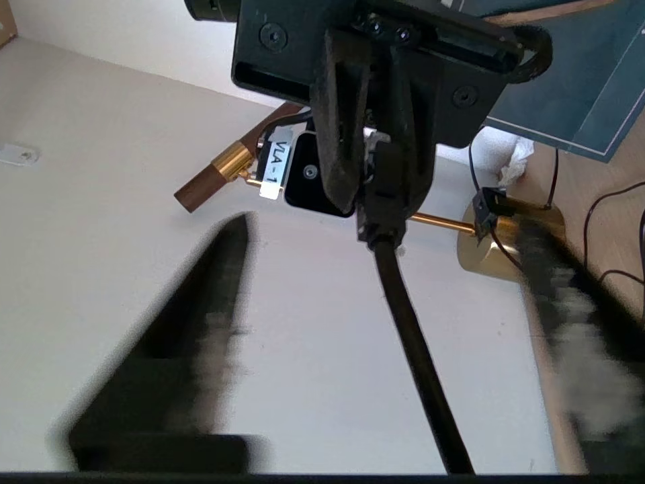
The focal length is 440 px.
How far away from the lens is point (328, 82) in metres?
0.147

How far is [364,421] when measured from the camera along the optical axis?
0.492 m

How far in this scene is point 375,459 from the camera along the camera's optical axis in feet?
1.532

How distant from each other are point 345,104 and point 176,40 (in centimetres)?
70.8

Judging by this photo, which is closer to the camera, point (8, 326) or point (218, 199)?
point (8, 326)

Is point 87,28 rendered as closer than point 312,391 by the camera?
No

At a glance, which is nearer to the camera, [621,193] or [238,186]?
[621,193]

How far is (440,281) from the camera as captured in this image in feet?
2.090

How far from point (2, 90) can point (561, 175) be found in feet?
2.839

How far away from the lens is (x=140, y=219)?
2.016ft

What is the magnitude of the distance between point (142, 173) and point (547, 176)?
1.996 feet

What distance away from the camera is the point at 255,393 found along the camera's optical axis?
1.616 feet

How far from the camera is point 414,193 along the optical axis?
135 millimetres

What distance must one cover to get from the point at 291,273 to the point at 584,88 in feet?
1.374

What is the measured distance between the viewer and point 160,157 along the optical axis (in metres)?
0.691

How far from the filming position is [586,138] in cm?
50.4

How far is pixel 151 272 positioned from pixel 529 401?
51.0cm

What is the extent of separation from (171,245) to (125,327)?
0.415ft

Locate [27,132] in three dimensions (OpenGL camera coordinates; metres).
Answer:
(-0.438, 0.162, -0.670)

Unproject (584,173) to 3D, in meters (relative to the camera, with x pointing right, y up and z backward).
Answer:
(0.348, 0.091, -0.559)

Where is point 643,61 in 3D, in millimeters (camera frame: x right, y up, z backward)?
(342, 193, -445)
